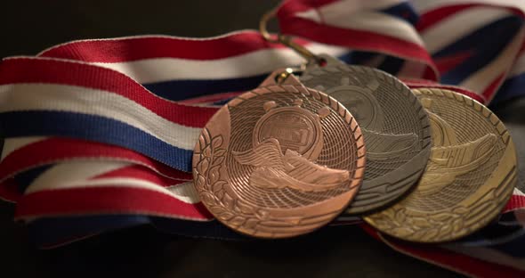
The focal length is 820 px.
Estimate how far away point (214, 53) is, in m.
0.290
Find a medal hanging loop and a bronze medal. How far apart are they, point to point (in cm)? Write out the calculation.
Medal hanging loop: pixel (286, 40), depth ~ 29.8 cm
Bronze medal: pixel (278, 159), depth ~ 24.1 cm
Difference in the image plane ~ 4.2 cm
Depth difference = 29.8 - 24.1 = 5.7 cm
Distance = sqrt(difference in the image plane**2 + depth difference**2) = sqrt(4.2**2 + 5.7**2) = 7.1 cm
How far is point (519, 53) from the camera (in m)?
0.294
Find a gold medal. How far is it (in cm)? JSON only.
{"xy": [455, 174], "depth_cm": 23.8}
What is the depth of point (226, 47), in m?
0.292
